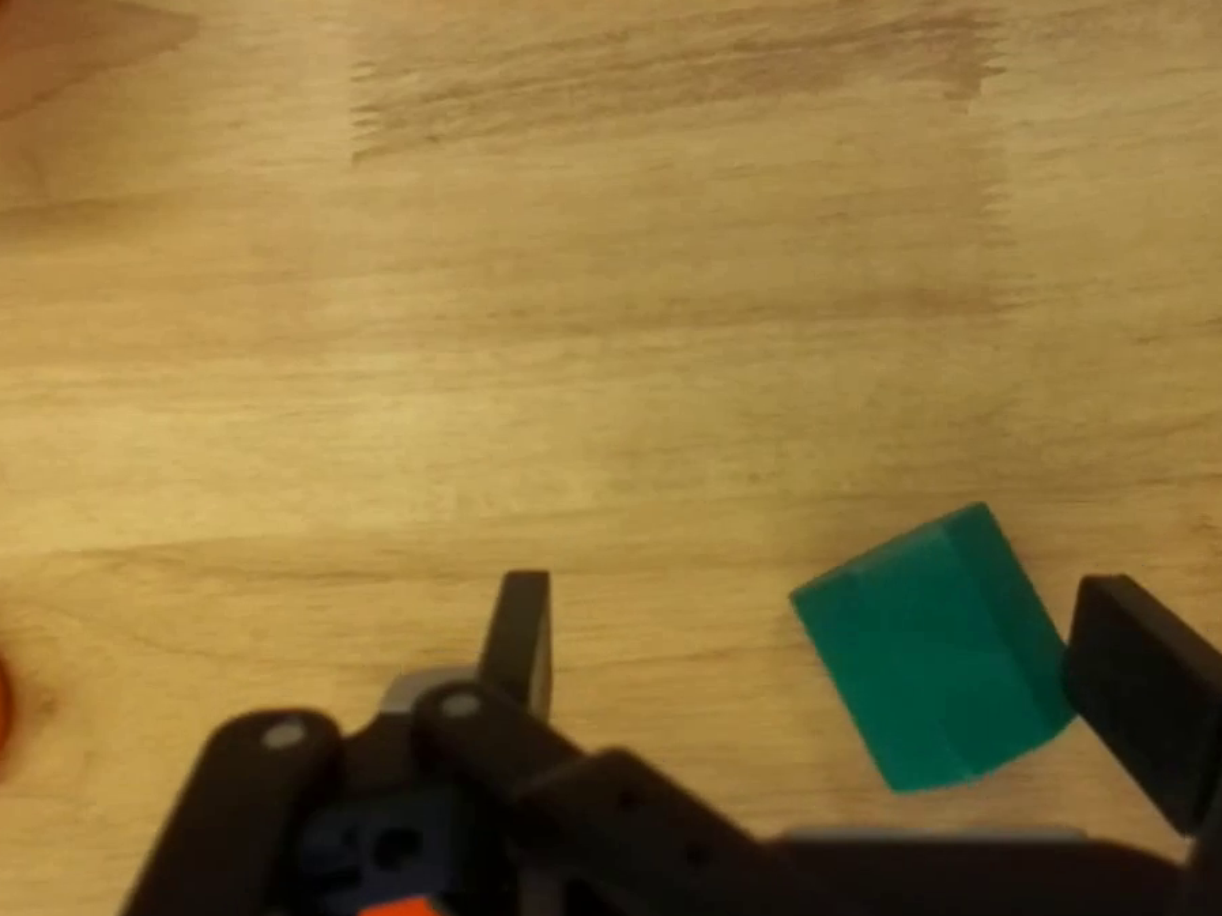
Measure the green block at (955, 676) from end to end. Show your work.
Real span ≈ 4.0 cm
Edge pixels: (885, 543), (1001, 763)
Apparent span = √((1001 − 885)² + (763 − 543)²) = 249 px
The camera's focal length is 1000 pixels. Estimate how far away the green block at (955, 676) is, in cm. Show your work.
Distance from the camera = focal length × real span / apparent span = 1000 × 4.0 / 249 = 16.1 cm
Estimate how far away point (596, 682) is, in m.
0.202
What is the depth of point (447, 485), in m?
0.207
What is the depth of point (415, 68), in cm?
21.3
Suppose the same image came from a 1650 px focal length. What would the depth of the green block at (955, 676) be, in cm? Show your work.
Distance from the camera = focal length × real span / apparent span = 1650 × 4.0 / 249 = 26.5 cm
